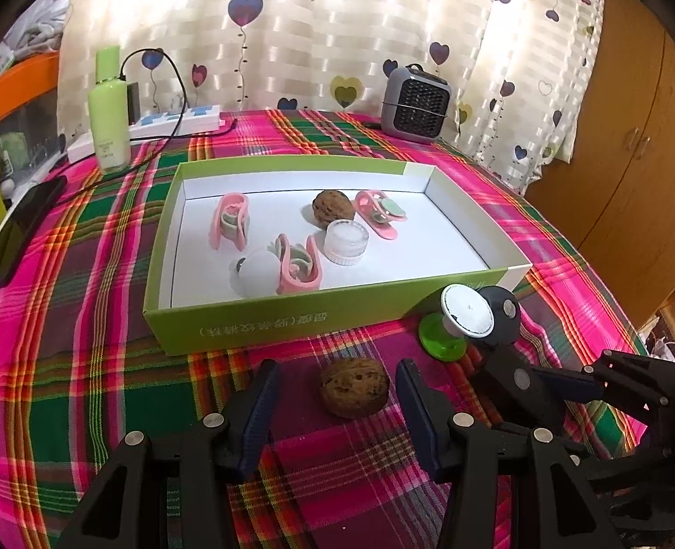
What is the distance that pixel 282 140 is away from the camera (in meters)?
0.34

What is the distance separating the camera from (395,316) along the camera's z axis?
0.15 meters

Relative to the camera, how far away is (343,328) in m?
0.14

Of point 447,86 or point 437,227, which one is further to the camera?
point 447,86

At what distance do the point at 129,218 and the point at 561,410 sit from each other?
1.093ft

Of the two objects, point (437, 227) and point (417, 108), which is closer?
point (437, 227)

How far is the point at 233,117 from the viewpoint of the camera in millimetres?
398

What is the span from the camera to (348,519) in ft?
0.27

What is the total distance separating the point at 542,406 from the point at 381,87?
0.64m

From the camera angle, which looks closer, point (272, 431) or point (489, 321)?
point (272, 431)

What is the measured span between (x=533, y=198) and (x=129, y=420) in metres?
1.21

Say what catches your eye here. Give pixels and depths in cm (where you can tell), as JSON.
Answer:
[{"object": "white ball", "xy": [258, 274], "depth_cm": 13.9}, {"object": "clear round jar", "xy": [345, 242]}, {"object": "pale green bottle", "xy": [107, 117]}, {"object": "small grey heater", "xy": [415, 105], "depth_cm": 39.5}, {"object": "white power strip", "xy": [200, 122], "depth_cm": 32.4}, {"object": "brown walnut", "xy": [333, 206], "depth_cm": 18.9}]

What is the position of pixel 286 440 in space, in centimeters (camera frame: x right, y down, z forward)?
(-2.2, 7.0, 10.3)

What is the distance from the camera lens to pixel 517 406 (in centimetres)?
11.1

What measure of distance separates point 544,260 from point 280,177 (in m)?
0.29

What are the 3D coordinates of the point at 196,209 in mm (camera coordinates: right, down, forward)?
(-111, -53, 198)

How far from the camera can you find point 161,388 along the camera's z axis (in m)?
0.10

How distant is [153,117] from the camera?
31.7 cm
